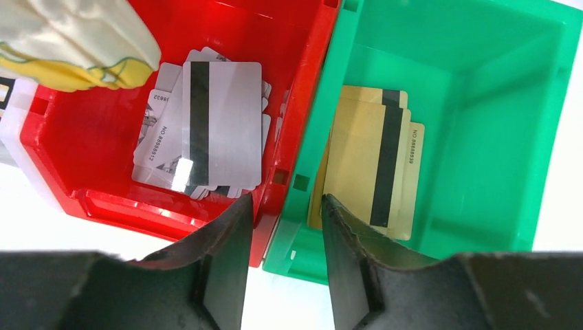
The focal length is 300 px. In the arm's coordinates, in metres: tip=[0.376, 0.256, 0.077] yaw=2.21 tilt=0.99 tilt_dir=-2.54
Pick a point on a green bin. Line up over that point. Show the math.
Green bin: at (476, 55)
Where the gripper would land: (286, 199)
Gap right in the image ≈ 0.124 m
Gap up in the image ≈ 0.093 m
Image right, in the arm's axes = (cos(yaw), sin(yaw)) = (cos(2.21), sin(2.21)) = (-0.597, 0.803)
Image up, in the arm's axes = (-sin(yaw), cos(yaw)) = (-0.803, -0.597)
Move = gap right × image right + gap up × image up = 0.124 × (-0.597, 0.803) + 0.093 × (-0.803, -0.597) = (-0.149, 0.044) m
Goal = tip + move = (0.376, 0.256) + (-0.149, 0.044) = (0.227, 0.300) m
Length of the move = √((-0.149)² + 0.044²) = 0.155 m
Lined up already (within 0.02 m)? 0.155 ≥ 0.02, so no
